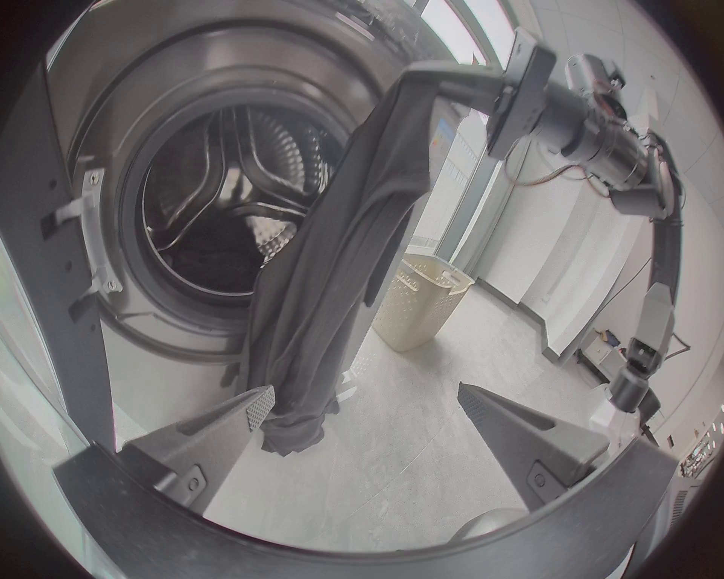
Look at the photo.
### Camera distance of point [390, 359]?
Its depth is about 0.74 m.

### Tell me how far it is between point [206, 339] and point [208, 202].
It comes to 0.30 m.

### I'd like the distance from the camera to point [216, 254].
0.36 m or so.

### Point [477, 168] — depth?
Close to 1.48 m.

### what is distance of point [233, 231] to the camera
About 0.41 m from the camera.

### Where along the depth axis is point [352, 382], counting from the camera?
Estimated at 0.60 m.

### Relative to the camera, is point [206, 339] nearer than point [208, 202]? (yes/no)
yes

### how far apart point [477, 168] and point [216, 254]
Around 2.08 m, point to point.

